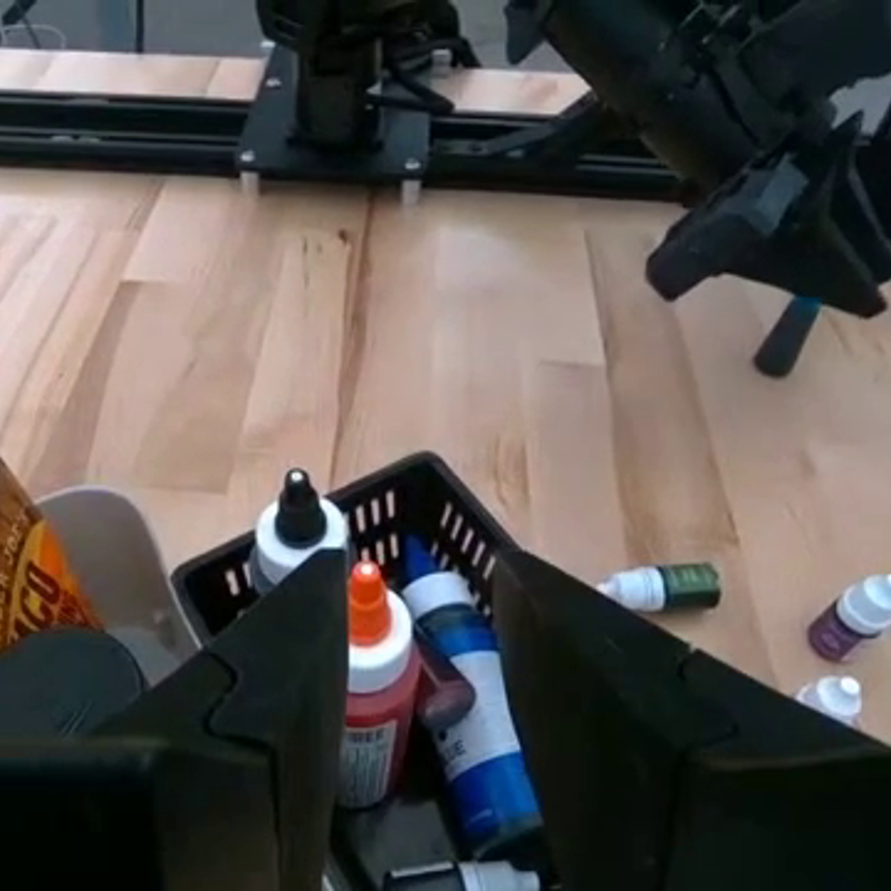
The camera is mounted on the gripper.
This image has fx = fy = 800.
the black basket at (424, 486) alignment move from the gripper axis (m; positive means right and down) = [0.017, 0.066]
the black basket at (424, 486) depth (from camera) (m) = 0.318
